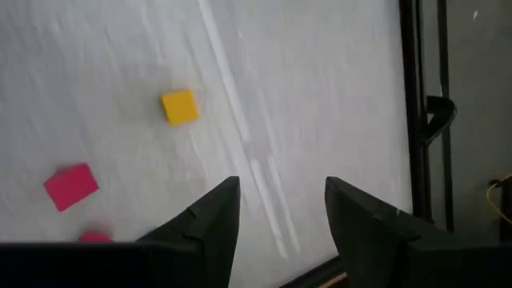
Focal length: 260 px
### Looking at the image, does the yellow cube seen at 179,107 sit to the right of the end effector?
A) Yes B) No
B)

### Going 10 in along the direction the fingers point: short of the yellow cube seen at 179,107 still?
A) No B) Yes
A)

